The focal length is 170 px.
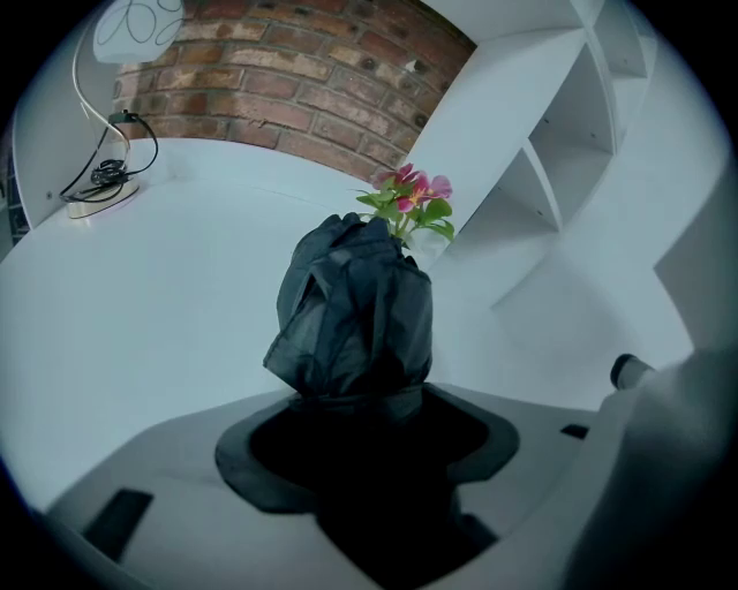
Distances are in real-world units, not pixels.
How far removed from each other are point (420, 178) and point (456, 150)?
0.417ft

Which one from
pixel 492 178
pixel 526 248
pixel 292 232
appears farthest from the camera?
pixel 526 248

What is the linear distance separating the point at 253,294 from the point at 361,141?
42.0cm

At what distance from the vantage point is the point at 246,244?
21.8cm

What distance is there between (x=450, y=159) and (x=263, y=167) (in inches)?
13.44

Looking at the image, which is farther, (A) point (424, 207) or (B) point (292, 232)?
(B) point (292, 232)

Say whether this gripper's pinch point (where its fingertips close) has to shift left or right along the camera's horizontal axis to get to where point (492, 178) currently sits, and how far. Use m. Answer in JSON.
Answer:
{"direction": "right", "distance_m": 0.139}

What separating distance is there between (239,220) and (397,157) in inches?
15.83

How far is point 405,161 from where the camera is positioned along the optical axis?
31.4 cm

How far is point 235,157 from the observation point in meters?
0.233

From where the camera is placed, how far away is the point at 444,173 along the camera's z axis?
21.5 cm

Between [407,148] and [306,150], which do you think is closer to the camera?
[306,150]

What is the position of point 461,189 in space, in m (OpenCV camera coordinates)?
(0.123, -0.142, 0.191)

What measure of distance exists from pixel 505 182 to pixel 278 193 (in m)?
0.508

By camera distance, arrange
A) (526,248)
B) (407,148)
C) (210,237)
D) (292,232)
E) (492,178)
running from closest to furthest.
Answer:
(492,178) < (210,237) < (292,232) < (526,248) < (407,148)

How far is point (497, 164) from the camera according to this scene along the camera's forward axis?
5.76 inches

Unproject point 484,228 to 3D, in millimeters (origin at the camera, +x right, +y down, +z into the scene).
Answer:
(324, -192, 413)

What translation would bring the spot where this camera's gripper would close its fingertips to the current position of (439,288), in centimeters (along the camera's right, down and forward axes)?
(13.6, -7.1, 22.4)

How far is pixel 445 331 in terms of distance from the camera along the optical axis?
0.270m

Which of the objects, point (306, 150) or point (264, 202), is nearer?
point (264, 202)

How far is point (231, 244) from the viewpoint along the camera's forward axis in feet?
0.673

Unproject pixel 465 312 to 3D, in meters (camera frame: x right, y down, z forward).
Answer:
(0.199, 0.032, 0.330)

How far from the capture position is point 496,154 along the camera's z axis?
5.69 inches

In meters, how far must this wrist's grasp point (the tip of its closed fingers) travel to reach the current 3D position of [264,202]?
0.355

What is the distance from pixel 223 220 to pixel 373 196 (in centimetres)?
25.0

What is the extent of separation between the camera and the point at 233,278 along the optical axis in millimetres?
182
